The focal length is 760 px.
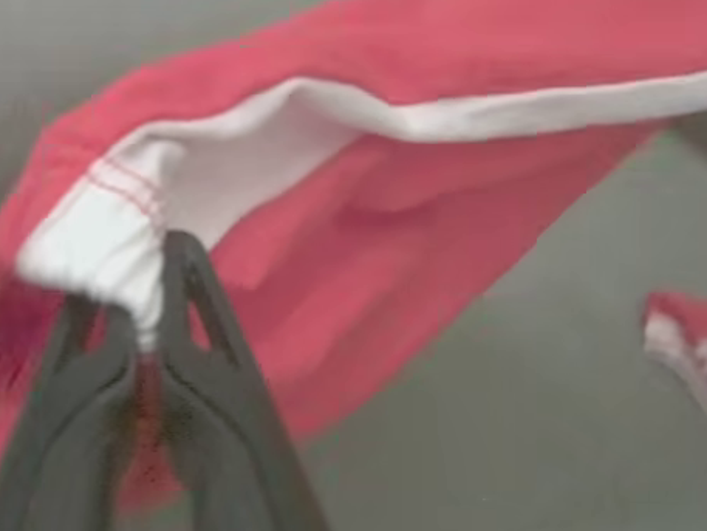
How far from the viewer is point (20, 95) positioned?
0.397 metres

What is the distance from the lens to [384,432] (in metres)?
0.337

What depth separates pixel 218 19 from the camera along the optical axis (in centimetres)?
49.6

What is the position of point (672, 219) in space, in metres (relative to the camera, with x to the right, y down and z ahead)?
(0.205, -0.033, 0.572)

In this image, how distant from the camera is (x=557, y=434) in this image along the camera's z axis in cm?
38.7

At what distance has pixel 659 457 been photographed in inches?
16.31

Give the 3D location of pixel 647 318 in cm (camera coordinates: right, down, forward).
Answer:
(15.5, 2.7, 47.4)

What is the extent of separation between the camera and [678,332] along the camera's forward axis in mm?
462

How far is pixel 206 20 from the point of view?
48.8cm

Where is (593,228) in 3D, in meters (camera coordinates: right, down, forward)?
(0.142, -0.024, 0.517)

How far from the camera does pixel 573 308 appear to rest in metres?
0.451

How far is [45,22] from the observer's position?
411 millimetres
